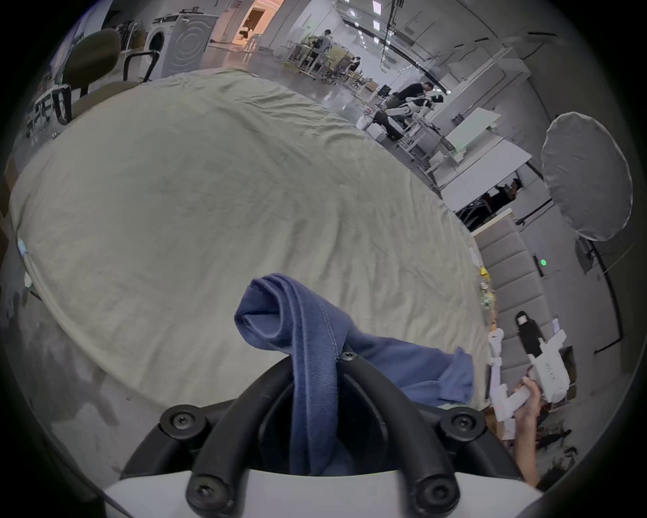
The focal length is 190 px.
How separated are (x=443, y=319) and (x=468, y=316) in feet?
0.78

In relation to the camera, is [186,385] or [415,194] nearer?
[186,385]

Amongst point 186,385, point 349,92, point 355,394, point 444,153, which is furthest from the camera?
point 349,92

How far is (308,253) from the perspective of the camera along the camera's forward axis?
1.014 ft

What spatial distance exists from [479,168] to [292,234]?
3.65 meters

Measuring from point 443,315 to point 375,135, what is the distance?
3.06 meters

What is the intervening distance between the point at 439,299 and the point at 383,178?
0.46 meters

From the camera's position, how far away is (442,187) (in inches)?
122.46

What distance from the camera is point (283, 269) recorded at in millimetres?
273

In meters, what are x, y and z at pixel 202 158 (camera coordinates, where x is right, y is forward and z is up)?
(-0.225, 0.276, 0.188)

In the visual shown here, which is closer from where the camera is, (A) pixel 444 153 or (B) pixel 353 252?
(B) pixel 353 252

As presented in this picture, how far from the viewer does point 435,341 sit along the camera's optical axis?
397 mm

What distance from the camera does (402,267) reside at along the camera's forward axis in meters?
0.44

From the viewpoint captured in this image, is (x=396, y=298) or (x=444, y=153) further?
(x=444, y=153)

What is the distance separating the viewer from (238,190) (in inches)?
11.40

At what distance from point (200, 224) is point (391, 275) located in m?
0.37

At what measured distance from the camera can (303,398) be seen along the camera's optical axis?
0.07m

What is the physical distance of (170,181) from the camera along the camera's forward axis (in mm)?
227

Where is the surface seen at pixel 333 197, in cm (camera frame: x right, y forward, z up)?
(2.2, 41.3, 13.9)

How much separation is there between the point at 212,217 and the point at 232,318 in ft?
0.49

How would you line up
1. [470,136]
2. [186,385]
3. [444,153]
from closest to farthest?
[186,385] → [470,136] → [444,153]

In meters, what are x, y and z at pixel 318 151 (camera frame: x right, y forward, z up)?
(-0.014, 0.486, 0.304)

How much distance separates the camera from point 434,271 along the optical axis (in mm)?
538
